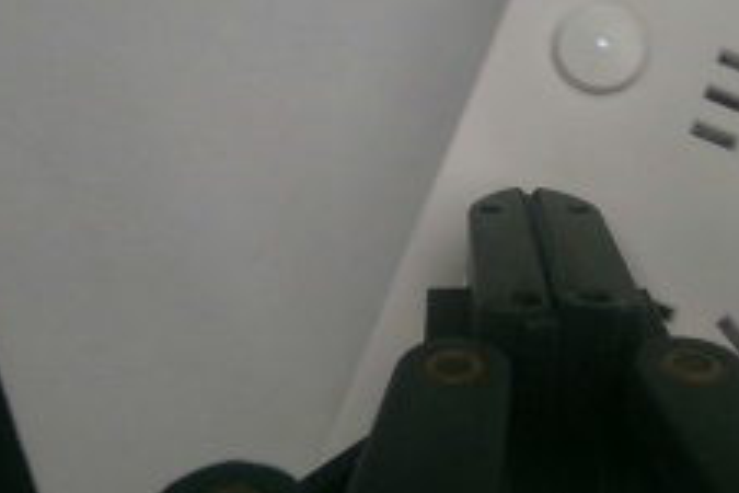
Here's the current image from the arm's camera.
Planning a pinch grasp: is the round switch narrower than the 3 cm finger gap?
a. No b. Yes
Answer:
b
